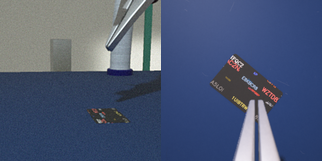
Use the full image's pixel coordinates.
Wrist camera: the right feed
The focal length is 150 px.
1. Left/right offset of the card @ (244, 85) with respect to the end effector?
1.5 cm to the left.
2. How far does the arm still need to advance before the fingertips are even with the card @ (244, 85)?
8.7 cm.
